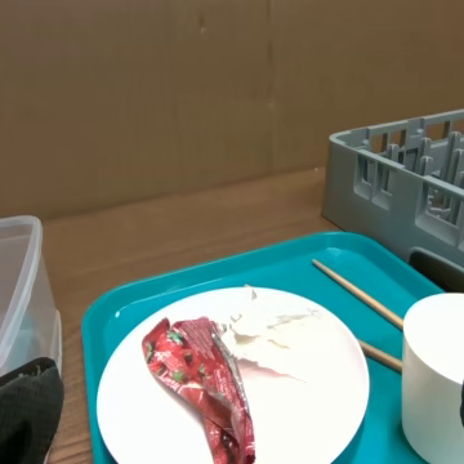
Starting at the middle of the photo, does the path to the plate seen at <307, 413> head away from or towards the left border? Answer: away from
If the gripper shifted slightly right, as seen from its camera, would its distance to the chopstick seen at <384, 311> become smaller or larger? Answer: smaller
